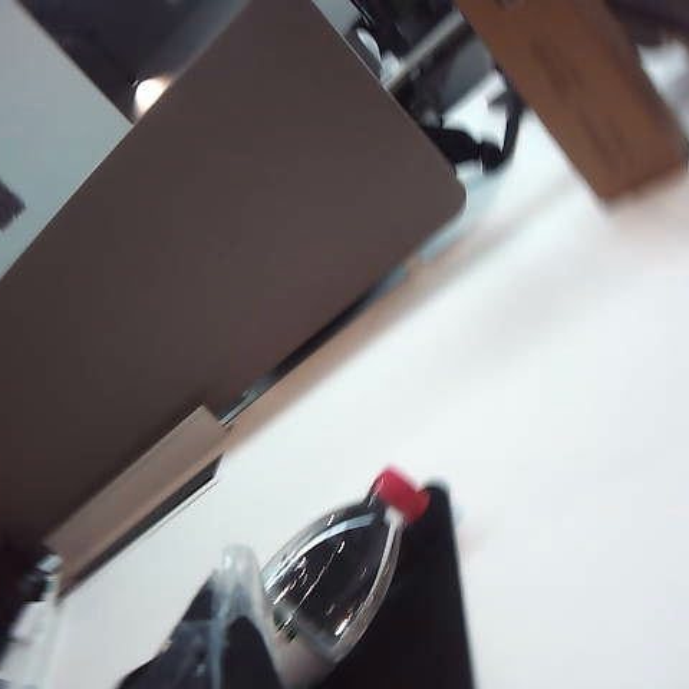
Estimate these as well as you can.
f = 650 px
How far do I need to slide sideways to line up with the plastic bottle seen at (x=340, y=576)? Use inches. Right 1.4 in.
How far ahead of your fingertips is the plastic bottle seen at (x=340, y=576), counting only the way the gripper faces? Use inches. About 6.9 in.
